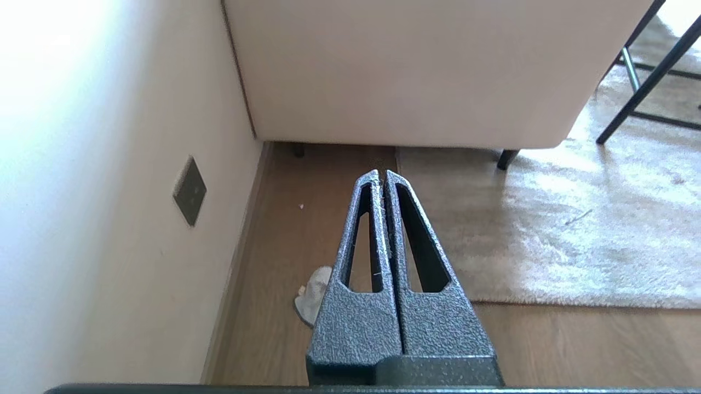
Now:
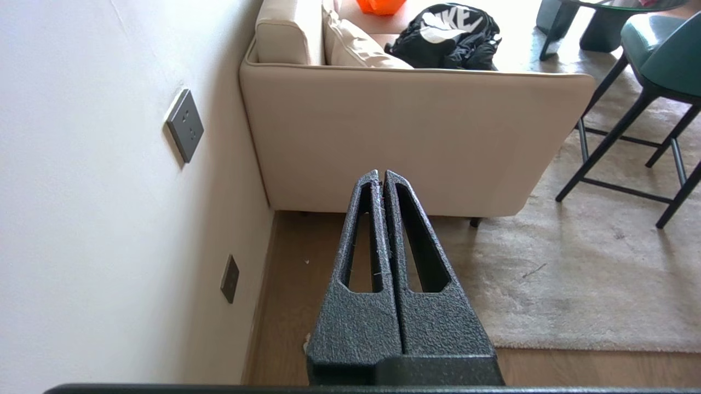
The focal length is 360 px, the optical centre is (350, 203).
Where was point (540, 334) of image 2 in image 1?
[593, 288]
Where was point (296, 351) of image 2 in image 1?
[285, 307]
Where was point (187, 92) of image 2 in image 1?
out of view
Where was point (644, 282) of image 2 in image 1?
out of view
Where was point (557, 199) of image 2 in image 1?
[599, 141]
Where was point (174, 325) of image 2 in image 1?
[66, 197]
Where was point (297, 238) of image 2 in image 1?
[289, 182]
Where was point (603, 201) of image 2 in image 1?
[653, 144]
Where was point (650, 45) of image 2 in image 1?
out of view
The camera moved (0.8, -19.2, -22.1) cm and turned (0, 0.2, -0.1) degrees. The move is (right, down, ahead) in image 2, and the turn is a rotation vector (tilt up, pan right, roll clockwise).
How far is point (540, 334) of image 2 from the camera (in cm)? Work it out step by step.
Match in image 1: (593, 288)
Lens distortion: small
With the camera's turn undone = (593, 288) rotated by (0, -0.2, 0.1) degrees = (591, 288)
Disparity in x = 591 − 540 = 51 px
Pixels from centre = 591 − 350 = 241 px
Depth = (focal length × move right − pixels from centre × move ahead) / disparity = (360 × 0.8 − 241 × (-22.1)) / 51 = (288 − (-5326.1)) / 51 = 5614.1 / 51 = 110.1 cm
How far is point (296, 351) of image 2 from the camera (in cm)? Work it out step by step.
Match in image 1: (285, 307)
Lens distortion: small
With the camera's turn undone = (285, 307) rotated by (0, -0.2, 0.1) degrees = (284, 307)
Disparity in y = 307 − 351 = -44 px
Pixels from centre = 307 − 203 = 104 px
Depth = (focal length × move down − pixels from centre × move ahead) / disparity = (360 × (-19.2) − 104 × (-22.1)) / (-44) = (-6912 − (-2298.4)) / (-44) = -4613.6 / (-44) = 104.9 cm
